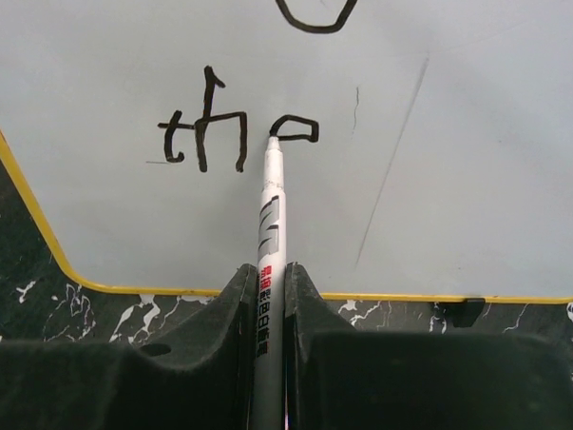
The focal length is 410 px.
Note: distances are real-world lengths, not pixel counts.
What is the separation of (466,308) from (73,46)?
0.263 metres

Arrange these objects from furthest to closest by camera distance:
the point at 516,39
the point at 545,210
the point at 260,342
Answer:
1. the point at 545,210
2. the point at 516,39
3. the point at 260,342

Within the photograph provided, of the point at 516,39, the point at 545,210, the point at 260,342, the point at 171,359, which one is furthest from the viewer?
the point at 545,210

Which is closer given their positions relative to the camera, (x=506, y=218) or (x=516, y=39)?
(x=516, y=39)

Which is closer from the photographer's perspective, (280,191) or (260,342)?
(260,342)

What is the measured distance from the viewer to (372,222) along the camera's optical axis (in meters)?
0.219

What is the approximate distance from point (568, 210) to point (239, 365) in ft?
0.658

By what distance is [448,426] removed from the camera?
0.096 feet

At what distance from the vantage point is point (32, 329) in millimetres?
273

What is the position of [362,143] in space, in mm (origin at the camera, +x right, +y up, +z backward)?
(34, 32, -183)

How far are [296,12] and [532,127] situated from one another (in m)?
0.112

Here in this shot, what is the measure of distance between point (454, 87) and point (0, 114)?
18.7cm

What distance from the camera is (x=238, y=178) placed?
0.652ft

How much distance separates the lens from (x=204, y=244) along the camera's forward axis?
0.234m

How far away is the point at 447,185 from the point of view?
19.9 cm

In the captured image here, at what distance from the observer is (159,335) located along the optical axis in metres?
0.280

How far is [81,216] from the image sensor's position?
218 millimetres

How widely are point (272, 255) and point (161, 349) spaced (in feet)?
0.224

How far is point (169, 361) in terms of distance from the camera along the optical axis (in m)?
0.068

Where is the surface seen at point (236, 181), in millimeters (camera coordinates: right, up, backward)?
(-24, 16, -200)

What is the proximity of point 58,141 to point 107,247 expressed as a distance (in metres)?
0.073

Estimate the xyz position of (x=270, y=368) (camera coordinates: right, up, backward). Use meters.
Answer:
(-0.004, -0.040, -0.107)

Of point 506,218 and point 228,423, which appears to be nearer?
point 228,423
